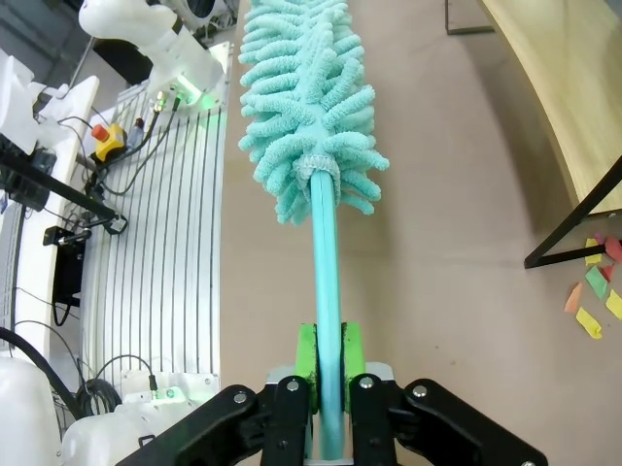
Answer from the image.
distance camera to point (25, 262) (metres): 0.697
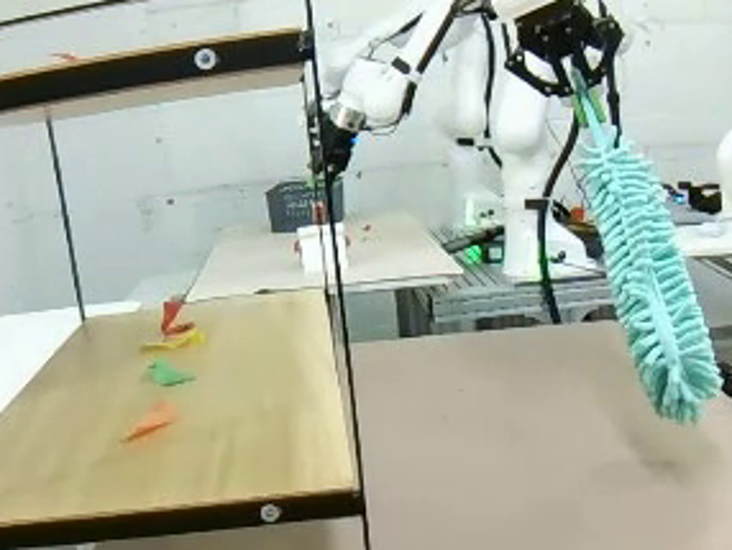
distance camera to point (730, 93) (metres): 3.852
